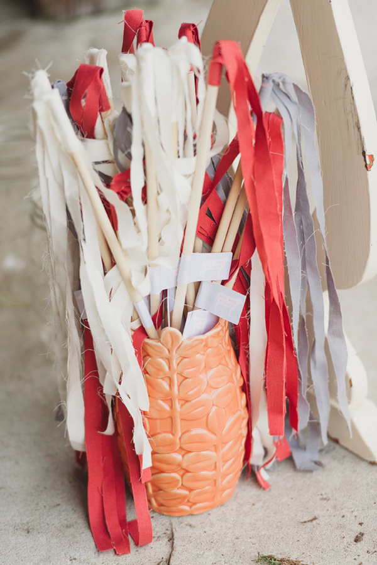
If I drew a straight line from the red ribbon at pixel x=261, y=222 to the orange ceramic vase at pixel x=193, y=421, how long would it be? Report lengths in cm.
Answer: 20.4 cm
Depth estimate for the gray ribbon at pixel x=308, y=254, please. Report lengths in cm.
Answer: 73.3 cm
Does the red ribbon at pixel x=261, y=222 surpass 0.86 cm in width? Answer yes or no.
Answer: yes
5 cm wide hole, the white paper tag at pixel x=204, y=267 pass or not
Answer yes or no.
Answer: yes
